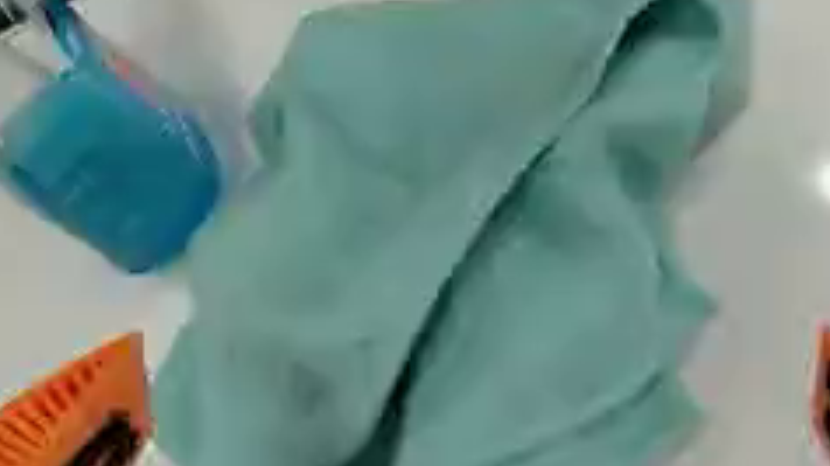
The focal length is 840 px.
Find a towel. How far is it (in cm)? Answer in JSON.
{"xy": [425, 355], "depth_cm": 24.7}
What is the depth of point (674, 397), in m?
0.251
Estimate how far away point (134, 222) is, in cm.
30.9
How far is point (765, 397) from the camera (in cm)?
26.2
